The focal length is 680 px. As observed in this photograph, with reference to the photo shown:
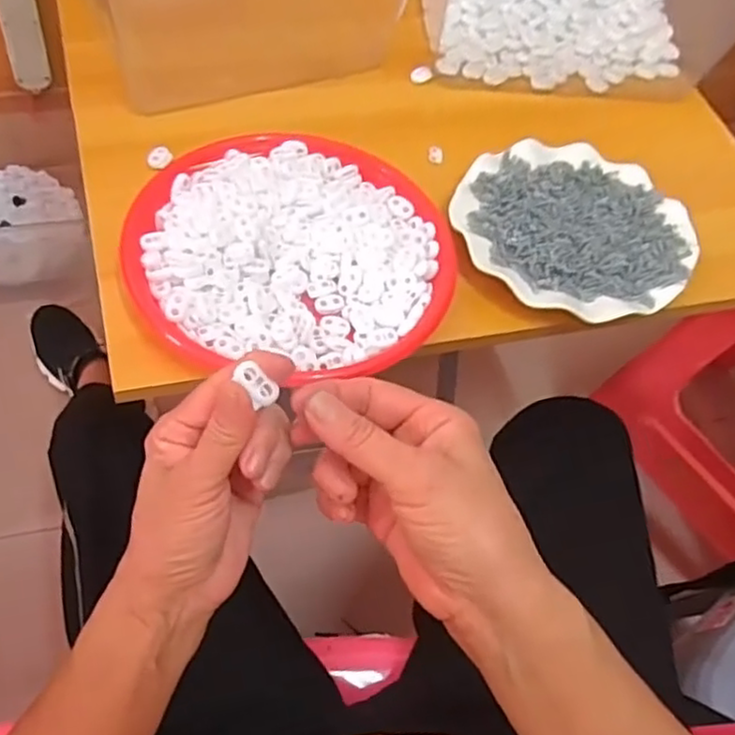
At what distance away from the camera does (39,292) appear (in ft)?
3.53

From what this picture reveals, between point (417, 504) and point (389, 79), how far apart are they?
52.1 cm

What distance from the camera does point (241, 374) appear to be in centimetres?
29.8

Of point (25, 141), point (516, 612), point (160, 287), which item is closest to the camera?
point (516, 612)

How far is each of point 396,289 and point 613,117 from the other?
335 millimetres

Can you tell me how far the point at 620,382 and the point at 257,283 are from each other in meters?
0.63

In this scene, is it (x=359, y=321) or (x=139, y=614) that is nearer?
(x=139, y=614)

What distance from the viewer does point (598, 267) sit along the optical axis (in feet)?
1.84

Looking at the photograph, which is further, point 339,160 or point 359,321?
point 339,160

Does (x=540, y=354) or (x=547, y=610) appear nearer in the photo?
(x=547, y=610)

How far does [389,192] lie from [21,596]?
78.0 cm

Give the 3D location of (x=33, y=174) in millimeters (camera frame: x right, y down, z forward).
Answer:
(-571, -325, 1130)

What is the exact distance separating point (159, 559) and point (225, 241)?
27.2 cm

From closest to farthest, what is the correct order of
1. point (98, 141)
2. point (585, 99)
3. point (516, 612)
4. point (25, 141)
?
point (516, 612), point (98, 141), point (585, 99), point (25, 141)

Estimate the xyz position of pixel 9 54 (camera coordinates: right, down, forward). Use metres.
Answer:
(-0.521, -0.449, 0.980)

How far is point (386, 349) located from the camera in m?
0.49

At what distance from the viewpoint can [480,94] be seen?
0.69 m

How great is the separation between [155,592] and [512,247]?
1.271 ft

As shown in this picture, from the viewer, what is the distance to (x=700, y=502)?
2.977ft

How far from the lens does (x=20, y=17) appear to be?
0.95 m

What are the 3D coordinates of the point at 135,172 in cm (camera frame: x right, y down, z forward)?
(-19.2, -15.8, 55.7)

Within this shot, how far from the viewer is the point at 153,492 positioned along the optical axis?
0.997 feet

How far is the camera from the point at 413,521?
0.929ft
